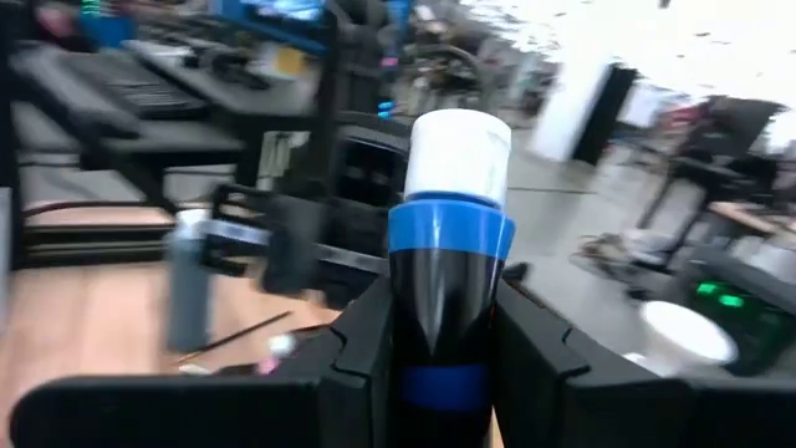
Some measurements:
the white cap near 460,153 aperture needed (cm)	2.4
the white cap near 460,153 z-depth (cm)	9.5
